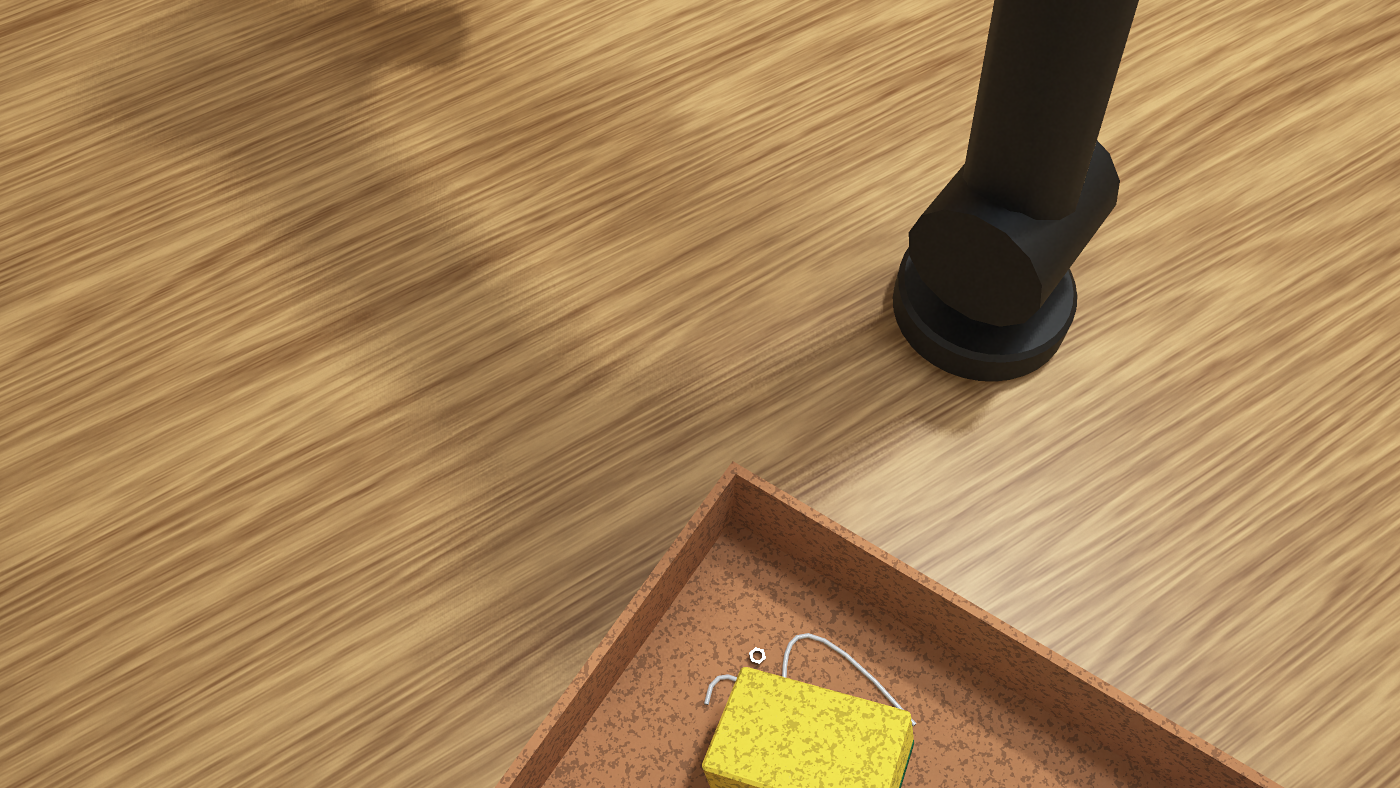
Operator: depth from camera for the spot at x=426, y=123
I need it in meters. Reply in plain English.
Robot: The z-distance from the camera to the spot at x=426, y=123 is 1.038 m.
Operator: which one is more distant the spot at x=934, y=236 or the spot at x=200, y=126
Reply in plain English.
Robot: Ranking the spot at x=934, y=236 and the spot at x=200, y=126 by depth, the farther comes out as the spot at x=200, y=126.
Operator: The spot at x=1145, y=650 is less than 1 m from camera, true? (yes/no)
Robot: yes
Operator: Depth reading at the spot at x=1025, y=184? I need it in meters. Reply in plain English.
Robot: The range from the camera to the spot at x=1025, y=184 is 0.773 m.
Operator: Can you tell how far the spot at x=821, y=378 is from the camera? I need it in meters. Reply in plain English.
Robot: Seen from the camera, the spot at x=821, y=378 lies at a depth of 0.919 m.
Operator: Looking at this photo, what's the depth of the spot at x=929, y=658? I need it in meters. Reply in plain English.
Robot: The photo places the spot at x=929, y=658 at a depth of 0.810 m.
